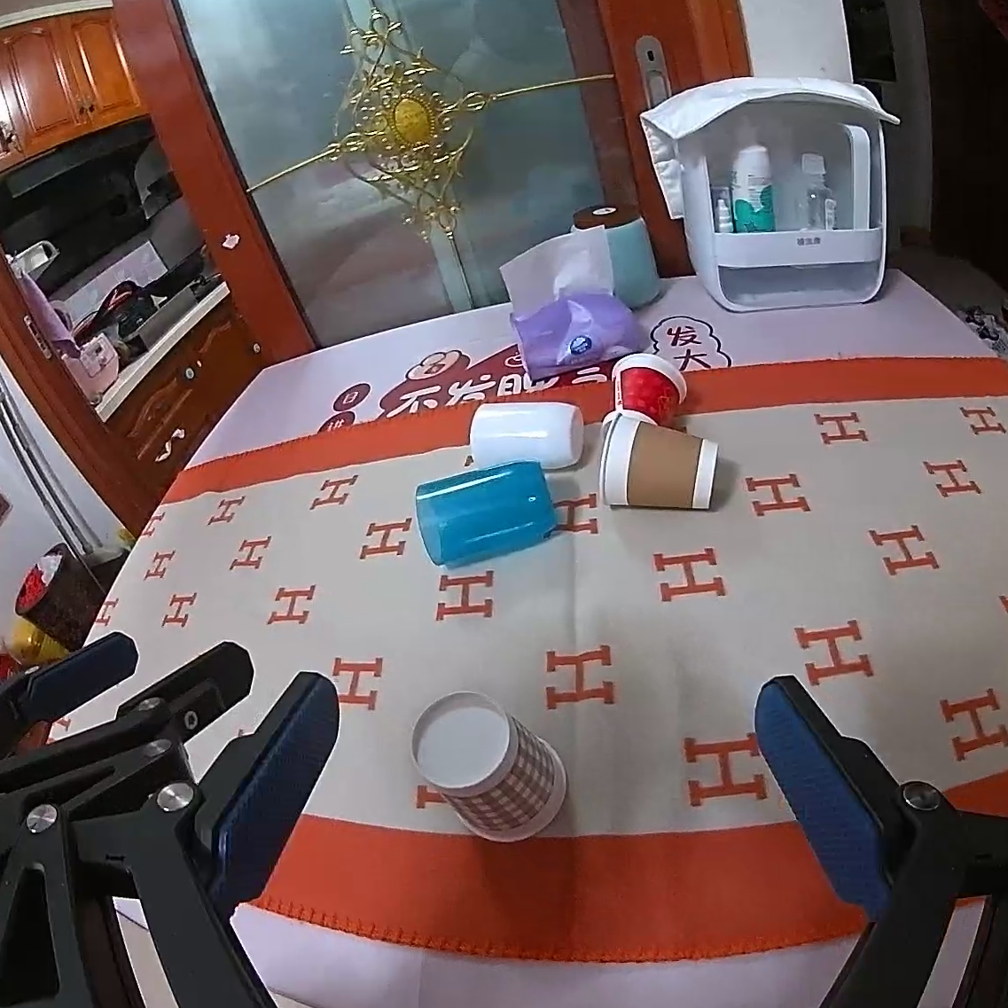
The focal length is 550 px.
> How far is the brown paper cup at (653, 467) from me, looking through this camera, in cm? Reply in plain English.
The brown paper cup at (653, 467) has a depth from the camera of 41.3 cm.
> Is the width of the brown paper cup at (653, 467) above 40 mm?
Yes.
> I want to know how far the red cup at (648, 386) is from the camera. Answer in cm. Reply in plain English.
Along the camera's viewing axis, the red cup at (648, 386) is 47.2 cm out.
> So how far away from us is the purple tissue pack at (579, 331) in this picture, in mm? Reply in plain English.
The distance from the camera to the purple tissue pack at (579, 331) is 600 mm.
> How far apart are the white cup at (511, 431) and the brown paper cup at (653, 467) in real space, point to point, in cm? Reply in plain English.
Taking depth into account, the white cup at (511, 431) and the brown paper cup at (653, 467) are 14.2 cm apart.
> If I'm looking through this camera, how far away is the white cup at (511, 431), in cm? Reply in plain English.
The distance from the camera to the white cup at (511, 431) is 48.5 cm.
